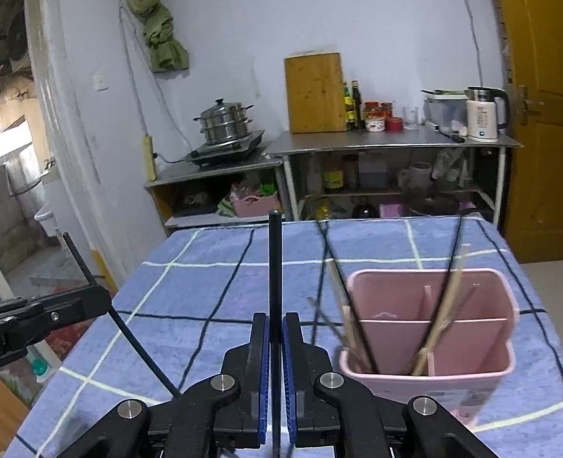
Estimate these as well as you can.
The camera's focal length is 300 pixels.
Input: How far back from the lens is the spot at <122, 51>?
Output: 1210 mm
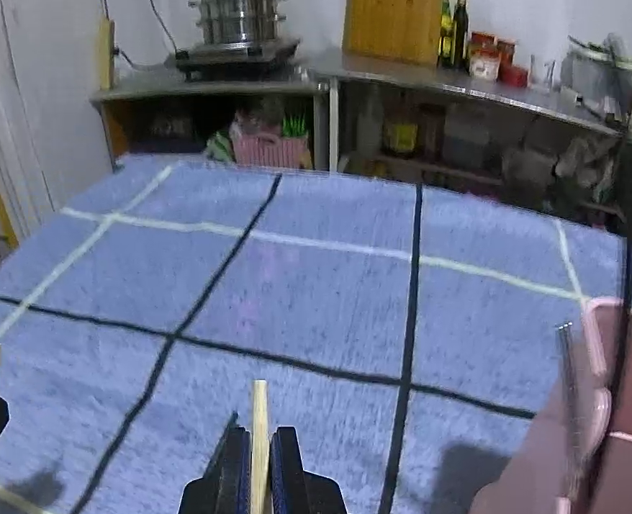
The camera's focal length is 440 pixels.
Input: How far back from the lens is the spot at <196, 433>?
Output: 244 mm
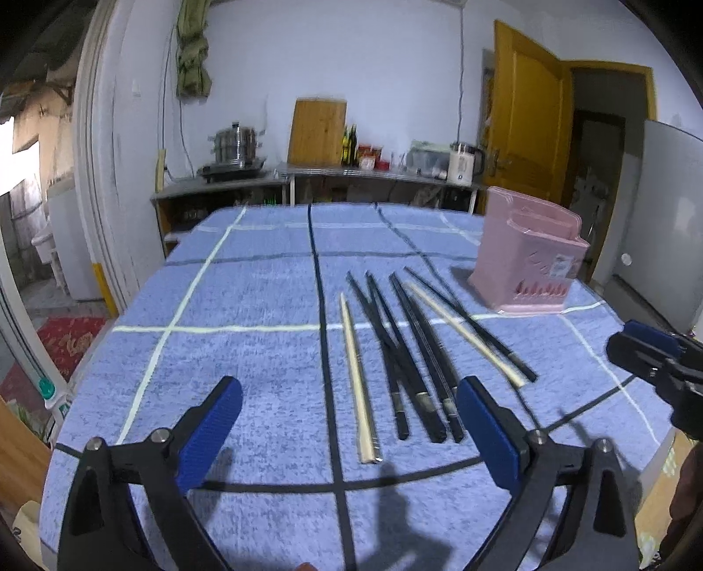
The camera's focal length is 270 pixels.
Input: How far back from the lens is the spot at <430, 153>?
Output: 1392 mm
